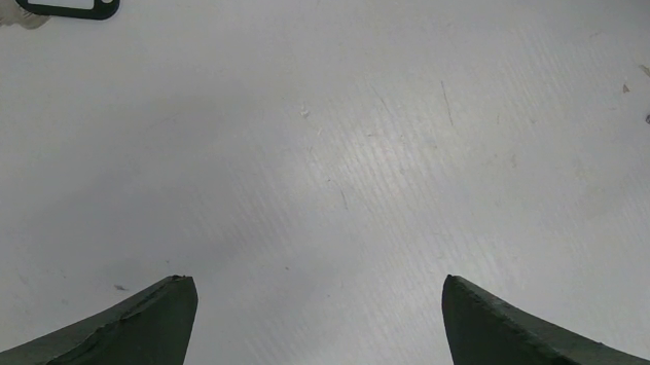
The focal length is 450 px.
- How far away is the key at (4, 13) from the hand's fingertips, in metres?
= 0.204
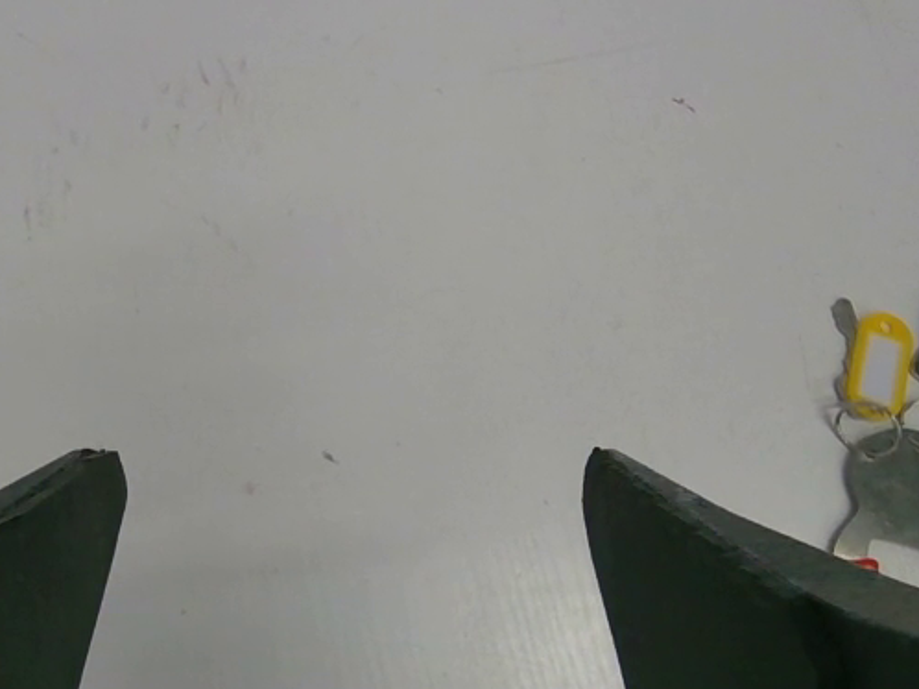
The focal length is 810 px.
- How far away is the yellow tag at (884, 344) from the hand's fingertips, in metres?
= 0.273
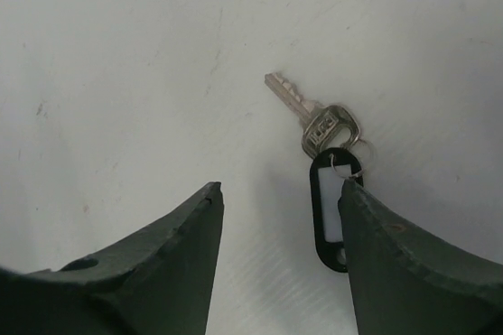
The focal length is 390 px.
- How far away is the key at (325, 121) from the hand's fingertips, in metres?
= 0.035
